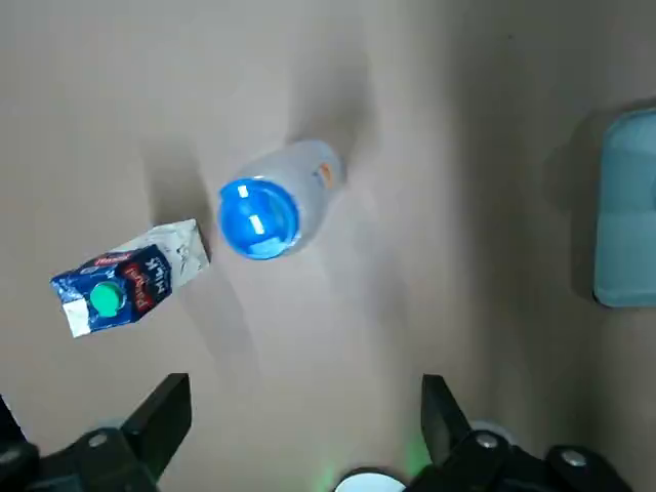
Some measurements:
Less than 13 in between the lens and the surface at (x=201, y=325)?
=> nope
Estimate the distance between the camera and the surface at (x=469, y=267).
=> about 22 in
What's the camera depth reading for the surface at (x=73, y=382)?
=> about 29 in
